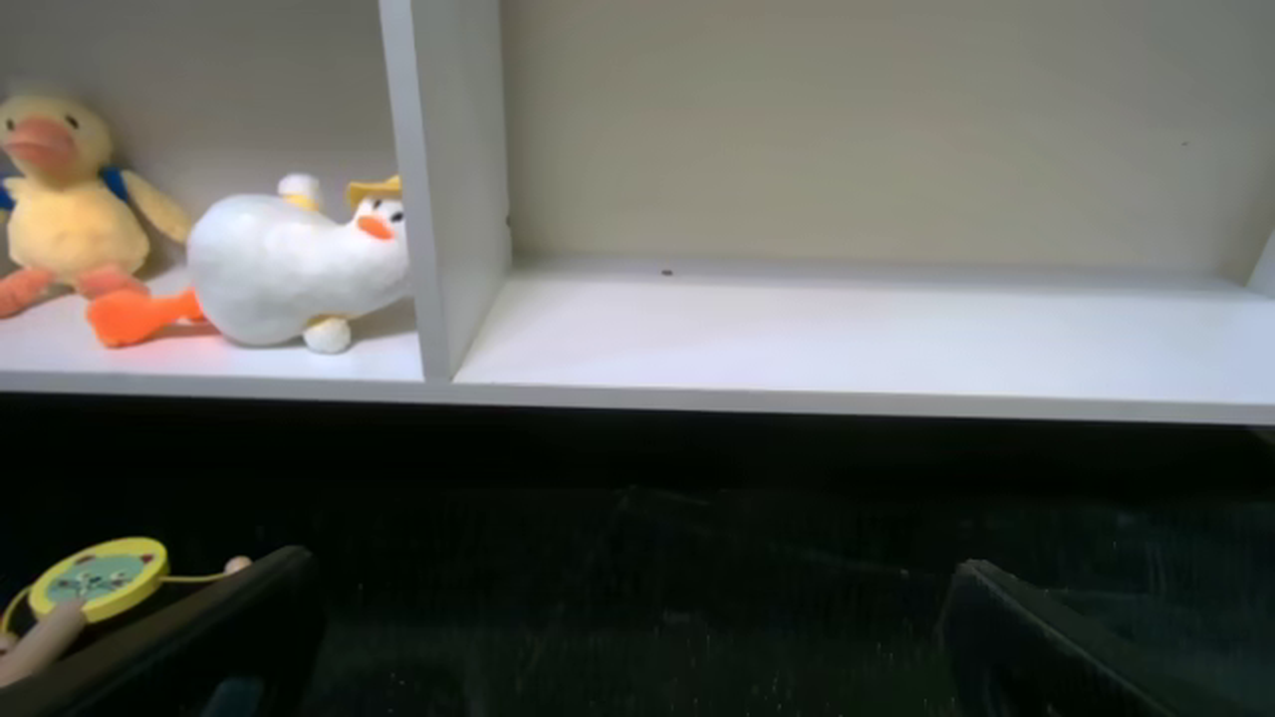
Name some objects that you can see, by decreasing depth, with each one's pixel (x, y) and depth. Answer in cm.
1. yellow duck plush toy: [72, 222], 36.8 cm
2. white duck plush toy: [265, 269], 31.5 cm
3. yellow rattle drum: [112, 578], 29.5 cm

